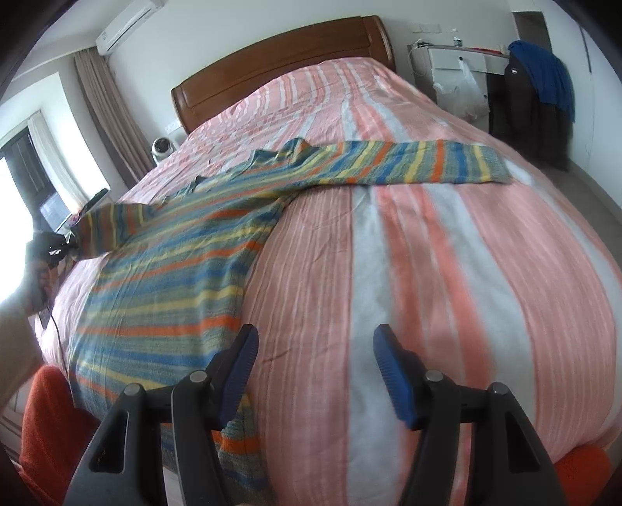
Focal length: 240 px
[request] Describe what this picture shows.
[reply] A colourful striped long-sleeved top lies spread out on a bed with pink and white striped bedding, with dark gripper jaws in the foreground and a bedroom behind.
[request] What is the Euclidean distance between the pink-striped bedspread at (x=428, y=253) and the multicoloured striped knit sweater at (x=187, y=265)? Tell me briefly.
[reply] About 8.8 in.
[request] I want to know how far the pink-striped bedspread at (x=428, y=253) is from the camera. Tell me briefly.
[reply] I'd say 6.1 in.
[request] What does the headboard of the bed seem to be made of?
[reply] The headboard seems to be made of brown wood.
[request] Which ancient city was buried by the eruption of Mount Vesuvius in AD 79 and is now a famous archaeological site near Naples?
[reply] The city was Pompeii.
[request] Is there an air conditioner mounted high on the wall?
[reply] Yes, a white air conditioner is mounted high on the wall.
